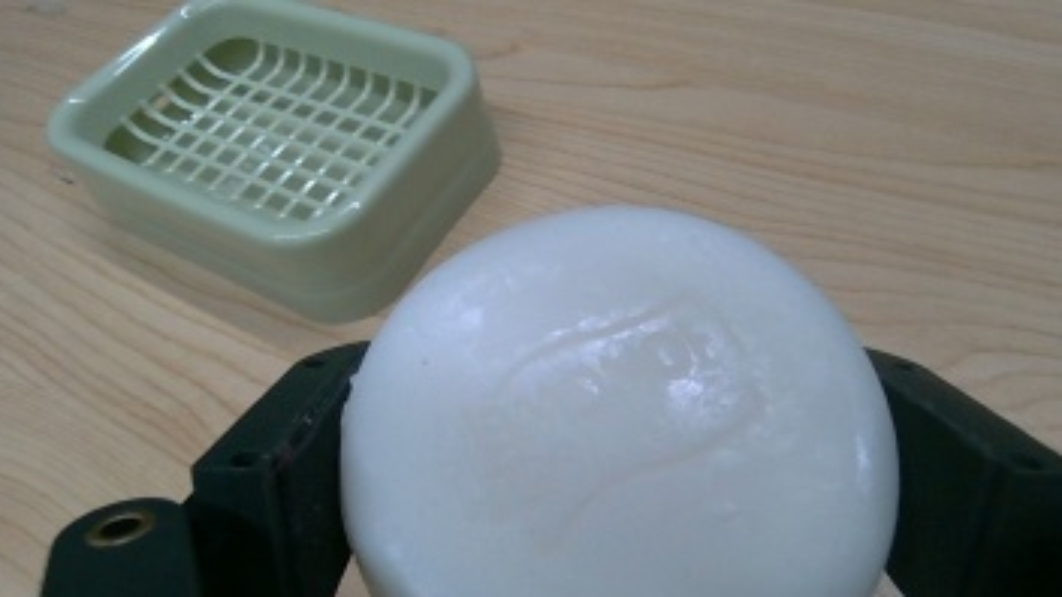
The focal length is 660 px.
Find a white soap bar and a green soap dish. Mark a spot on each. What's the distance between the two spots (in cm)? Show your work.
White soap bar: pixel (620, 447), depth ~ 7.0 cm
Green soap dish: pixel (276, 140), depth ~ 20.6 cm
Difference in the image plane ~ 12.2 cm
Depth difference = 20.6 - 7.0 = 13.6 cm
Distance = sqrt(difference in the image plane**2 + depth difference**2) = sqrt(12.2**2 + 13.6**2) = 18.3 cm
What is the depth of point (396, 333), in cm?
8.0
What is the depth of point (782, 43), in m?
0.224
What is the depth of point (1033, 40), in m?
0.210
